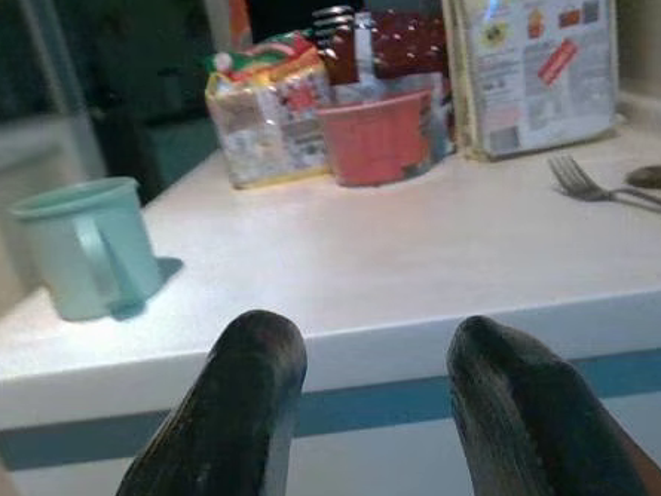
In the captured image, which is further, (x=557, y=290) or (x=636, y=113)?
(x=636, y=113)

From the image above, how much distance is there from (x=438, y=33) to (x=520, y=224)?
1.110ft

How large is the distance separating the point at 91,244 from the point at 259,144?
14.35 inches

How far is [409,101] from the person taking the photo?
59.5 cm

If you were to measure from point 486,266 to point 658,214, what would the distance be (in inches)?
4.59

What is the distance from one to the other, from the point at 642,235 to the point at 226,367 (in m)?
0.34

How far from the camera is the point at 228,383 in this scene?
7.3 centimetres

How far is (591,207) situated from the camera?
414mm

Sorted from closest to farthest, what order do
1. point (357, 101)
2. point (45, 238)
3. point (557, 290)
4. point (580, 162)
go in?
point (557, 290) → point (45, 238) → point (580, 162) → point (357, 101)

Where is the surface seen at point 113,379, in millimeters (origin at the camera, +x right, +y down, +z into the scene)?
(-125, 76, 342)

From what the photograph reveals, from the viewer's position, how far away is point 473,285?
1.100ft

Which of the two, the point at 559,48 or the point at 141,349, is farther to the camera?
the point at 559,48

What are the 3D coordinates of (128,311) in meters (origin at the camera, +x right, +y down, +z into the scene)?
(-0.137, 0.043, 0.407)

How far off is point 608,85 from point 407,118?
197 mm

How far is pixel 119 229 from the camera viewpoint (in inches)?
15.99

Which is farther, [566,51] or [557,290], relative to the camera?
[566,51]

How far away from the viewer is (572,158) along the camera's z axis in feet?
1.86

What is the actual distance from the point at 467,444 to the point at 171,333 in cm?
28.6

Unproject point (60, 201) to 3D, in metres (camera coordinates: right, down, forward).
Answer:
(-0.197, -0.034, 0.442)

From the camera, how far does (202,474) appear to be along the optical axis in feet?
0.20

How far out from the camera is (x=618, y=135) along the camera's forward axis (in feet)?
1.95

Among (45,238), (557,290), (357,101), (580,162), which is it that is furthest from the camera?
(357,101)

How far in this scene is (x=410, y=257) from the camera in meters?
0.40
